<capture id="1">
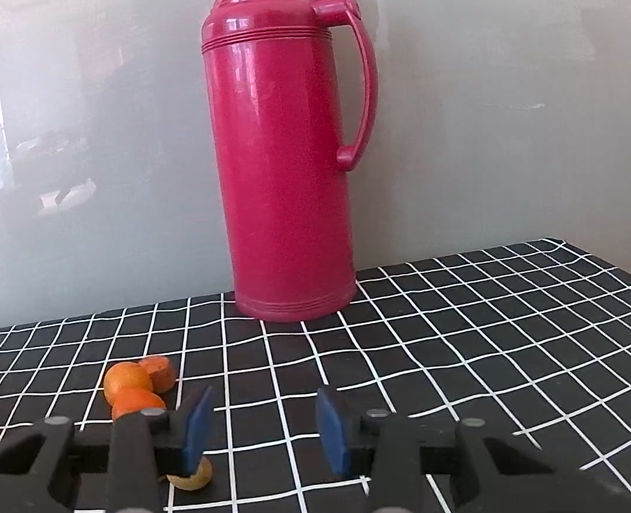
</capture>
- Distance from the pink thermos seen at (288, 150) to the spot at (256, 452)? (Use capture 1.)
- Roughly 25.5 centimetres in a straight line.
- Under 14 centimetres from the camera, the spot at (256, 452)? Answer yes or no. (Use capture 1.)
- No
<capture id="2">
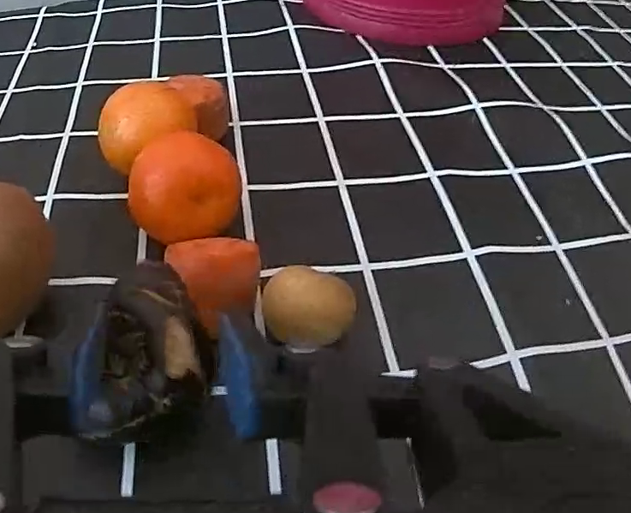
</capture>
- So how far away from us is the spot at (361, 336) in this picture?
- Somewhere near 20.0 centimetres.
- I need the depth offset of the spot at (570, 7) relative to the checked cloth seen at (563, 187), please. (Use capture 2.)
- Looks like 14.9 centimetres.
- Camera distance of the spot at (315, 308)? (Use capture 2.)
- Maybe 18.0 centimetres.
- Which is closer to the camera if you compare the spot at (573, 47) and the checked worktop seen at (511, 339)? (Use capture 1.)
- Pretty sure it's the checked worktop seen at (511, 339).
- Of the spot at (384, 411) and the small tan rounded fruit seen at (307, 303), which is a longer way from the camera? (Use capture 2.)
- That's the small tan rounded fruit seen at (307, 303).
